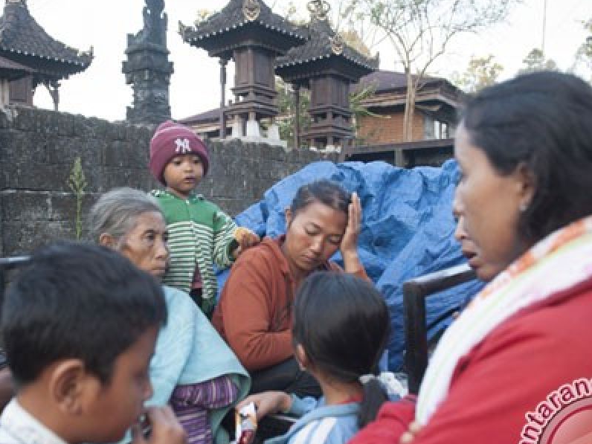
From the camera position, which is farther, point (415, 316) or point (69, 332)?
point (415, 316)

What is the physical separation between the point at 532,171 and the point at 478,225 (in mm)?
155

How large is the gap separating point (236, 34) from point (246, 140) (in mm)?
3093

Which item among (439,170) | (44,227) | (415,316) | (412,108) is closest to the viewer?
(415,316)

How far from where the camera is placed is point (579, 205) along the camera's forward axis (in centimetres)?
112

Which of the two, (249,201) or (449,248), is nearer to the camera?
(449,248)

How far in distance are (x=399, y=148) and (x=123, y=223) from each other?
5.66 meters

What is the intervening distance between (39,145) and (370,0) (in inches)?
770

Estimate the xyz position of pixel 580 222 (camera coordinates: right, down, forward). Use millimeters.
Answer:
(491, 2, 1099)

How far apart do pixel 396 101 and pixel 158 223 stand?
807 inches

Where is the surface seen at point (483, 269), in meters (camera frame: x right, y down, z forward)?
(0.39, 0.10, 1.32)

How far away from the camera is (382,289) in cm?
331

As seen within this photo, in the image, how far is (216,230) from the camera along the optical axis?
10.7 feet

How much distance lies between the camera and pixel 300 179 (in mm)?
4166

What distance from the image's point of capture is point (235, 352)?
2.23m

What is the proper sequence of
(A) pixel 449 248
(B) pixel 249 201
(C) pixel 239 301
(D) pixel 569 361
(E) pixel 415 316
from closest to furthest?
(D) pixel 569 361 < (E) pixel 415 316 < (C) pixel 239 301 < (A) pixel 449 248 < (B) pixel 249 201

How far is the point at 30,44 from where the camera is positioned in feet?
42.0

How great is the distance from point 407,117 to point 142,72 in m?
11.3

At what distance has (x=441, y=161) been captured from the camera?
7.56 m

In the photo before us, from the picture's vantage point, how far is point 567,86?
115 centimetres

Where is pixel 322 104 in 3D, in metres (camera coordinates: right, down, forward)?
(0.54, -2.50, 13.10)

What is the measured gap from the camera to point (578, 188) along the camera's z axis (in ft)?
3.66

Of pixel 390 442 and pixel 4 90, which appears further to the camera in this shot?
pixel 4 90
